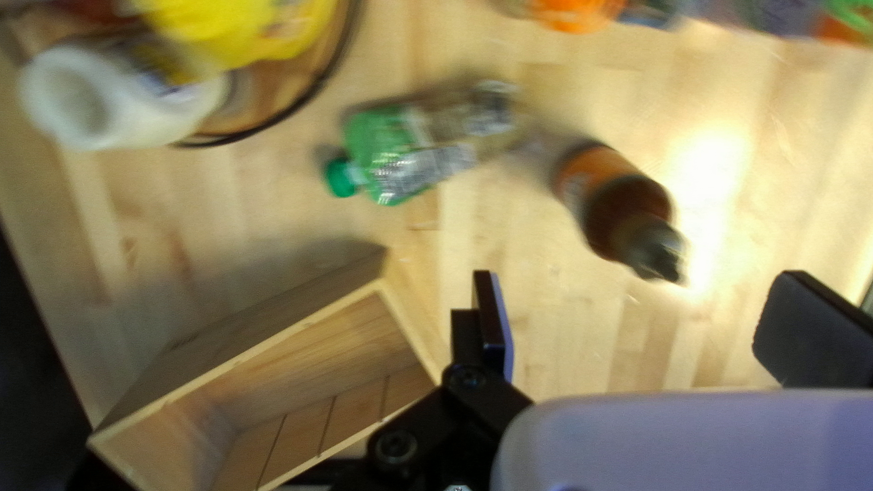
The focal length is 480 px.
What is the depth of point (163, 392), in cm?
37.5
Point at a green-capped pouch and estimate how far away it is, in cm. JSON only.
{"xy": [418, 141], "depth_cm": 35.7}
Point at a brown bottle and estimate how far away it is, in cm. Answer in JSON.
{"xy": [623, 209], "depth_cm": 27.2}
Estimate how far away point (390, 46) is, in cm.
34.6
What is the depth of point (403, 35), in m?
0.343
